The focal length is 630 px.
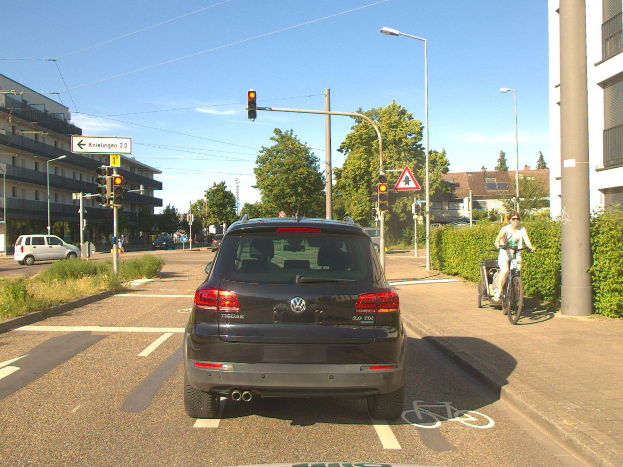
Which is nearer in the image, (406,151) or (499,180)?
(406,151)

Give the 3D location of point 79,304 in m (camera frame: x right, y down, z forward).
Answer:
(-4.86, 1.42, 13.14)

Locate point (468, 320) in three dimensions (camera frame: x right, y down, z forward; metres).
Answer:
(2.65, 1.39, 10.64)

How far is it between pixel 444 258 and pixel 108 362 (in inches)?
615

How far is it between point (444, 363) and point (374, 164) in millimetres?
42193

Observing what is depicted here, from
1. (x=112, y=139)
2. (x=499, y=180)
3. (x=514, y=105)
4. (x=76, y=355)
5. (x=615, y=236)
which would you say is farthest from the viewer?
(x=499, y=180)

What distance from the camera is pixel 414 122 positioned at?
49522mm

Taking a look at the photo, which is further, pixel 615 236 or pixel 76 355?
pixel 615 236

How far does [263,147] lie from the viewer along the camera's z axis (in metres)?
68.9

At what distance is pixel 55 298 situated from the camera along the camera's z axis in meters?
12.8

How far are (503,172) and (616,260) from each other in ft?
225

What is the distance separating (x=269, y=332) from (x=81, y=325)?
22.2ft

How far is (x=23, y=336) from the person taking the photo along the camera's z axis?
9322 mm

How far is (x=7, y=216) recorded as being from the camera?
55441mm

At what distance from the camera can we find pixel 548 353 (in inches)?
297

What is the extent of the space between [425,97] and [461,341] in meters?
16.4

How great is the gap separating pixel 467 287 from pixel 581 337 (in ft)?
26.8

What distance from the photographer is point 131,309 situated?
41.5 ft

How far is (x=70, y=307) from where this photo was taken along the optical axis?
12.6 m

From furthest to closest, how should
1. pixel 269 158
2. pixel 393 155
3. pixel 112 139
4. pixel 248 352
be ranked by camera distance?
1. pixel 269 158
2. pixel 393 155
3. pixel 112 139
4. pixel 248 352

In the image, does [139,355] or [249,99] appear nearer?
[139,355]

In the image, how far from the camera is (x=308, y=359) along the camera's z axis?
4.88 m

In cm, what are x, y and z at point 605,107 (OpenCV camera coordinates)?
(830, -338, 1778)
